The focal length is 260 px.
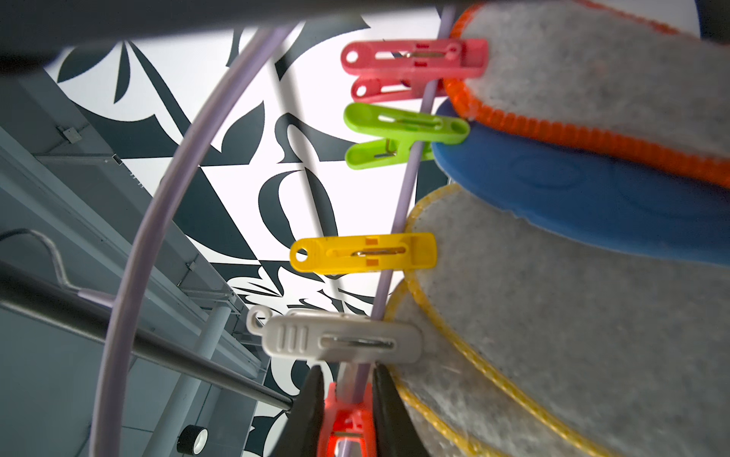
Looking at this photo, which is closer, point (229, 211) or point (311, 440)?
point (311, 440)

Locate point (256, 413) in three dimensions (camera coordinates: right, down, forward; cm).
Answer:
(-30.5, 54.6, 81.8)

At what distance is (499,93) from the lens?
0.370 ft

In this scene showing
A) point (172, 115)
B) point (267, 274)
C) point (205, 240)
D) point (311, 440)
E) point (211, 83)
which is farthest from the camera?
point (267, 274)

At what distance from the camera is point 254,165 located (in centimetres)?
38.8

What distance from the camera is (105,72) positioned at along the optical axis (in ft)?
1.03

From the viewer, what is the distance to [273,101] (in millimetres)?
315

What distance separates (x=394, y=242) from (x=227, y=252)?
545 millimetres

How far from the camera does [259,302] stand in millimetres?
736

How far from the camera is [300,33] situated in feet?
0.86

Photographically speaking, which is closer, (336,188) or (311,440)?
(311,440)

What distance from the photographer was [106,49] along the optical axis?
0.969 ft

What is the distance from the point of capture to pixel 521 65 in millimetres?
109

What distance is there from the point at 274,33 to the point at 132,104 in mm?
342

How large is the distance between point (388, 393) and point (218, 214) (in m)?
0.48

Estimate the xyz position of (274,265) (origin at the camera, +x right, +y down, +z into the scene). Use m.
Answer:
(-0.176, 0.073, 0.581)
